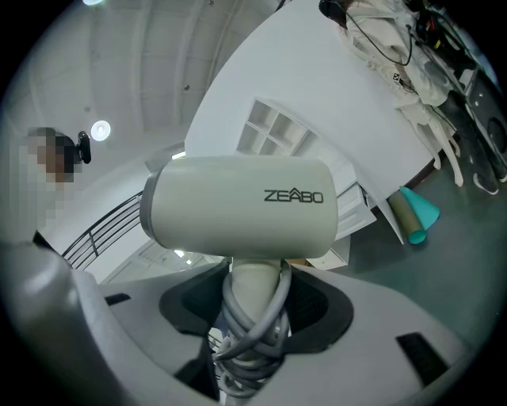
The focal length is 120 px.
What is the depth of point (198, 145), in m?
2.396
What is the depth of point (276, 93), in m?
1.068
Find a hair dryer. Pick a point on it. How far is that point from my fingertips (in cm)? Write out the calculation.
Where the fingertips would meet: at (247, 259), depth: about 10.7 cm
Hair dryer: at (238, 208), depth: about 7.8 cm
Forward = object depth - fingertip depth = 7.8 - 10.7 = -2.9 cm
Right of the fingertips: about -0.4 cm
Down from the fingertips: about -5.0 cm
Total distance = sqrt(forward^2 + right^2 + down^2) = sqrt((-2.9)^2 + (-0.4)^2 + (-5.0)^2) = 5.8 cm
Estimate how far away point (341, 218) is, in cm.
57.8
